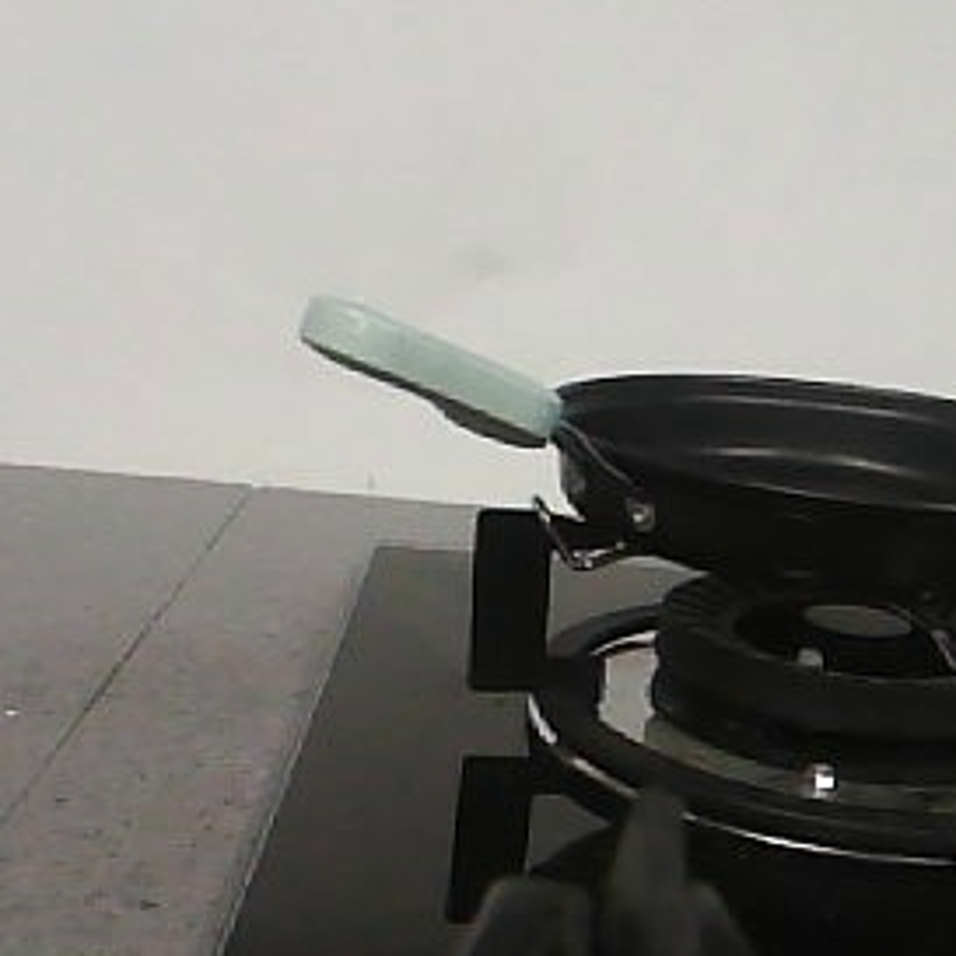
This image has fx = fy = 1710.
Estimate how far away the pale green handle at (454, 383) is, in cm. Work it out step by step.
Actual span: about 5.9 cm
Edge pixels: (302, 319), (553, 425)
Span in pixels = sqrt((553 - 302)^2 + (425 - 319)^2) = 272 px
Distance from the camera = focal length * actual span / span in pixels = 1710 * 5.9 / 272 = 37.1 cm
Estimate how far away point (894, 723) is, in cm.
42.5
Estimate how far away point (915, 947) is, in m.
0.370
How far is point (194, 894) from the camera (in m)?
0.371
